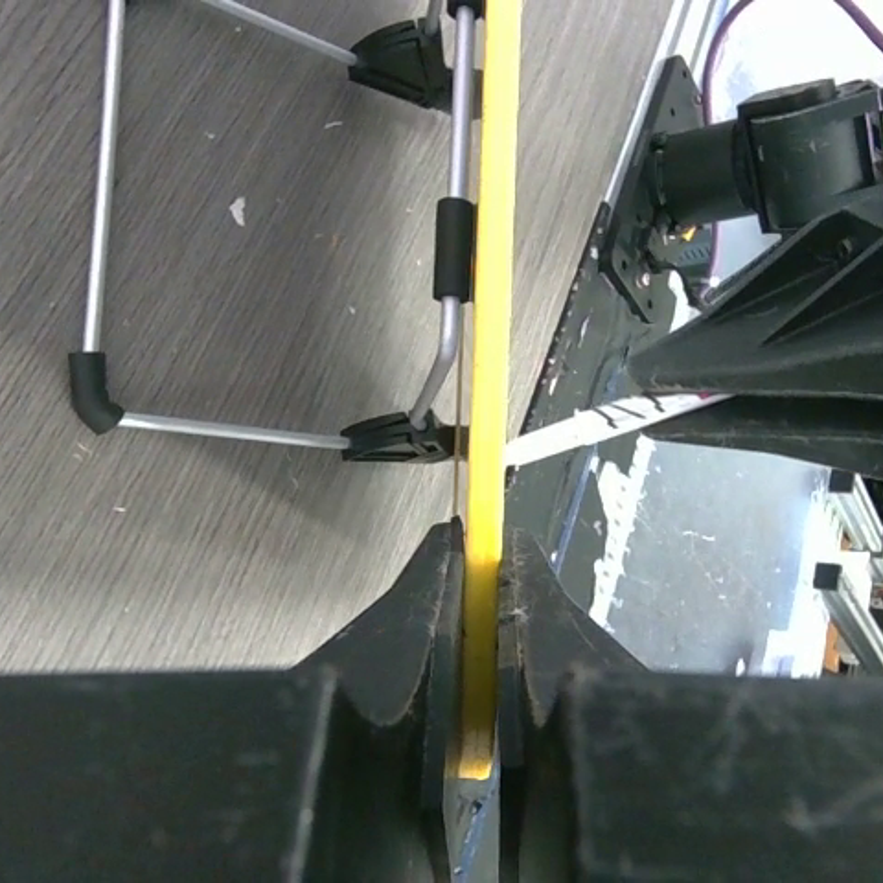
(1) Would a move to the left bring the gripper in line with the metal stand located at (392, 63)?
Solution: yes
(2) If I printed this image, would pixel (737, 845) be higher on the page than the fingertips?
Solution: no
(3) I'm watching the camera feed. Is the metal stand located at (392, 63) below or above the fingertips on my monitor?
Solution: above
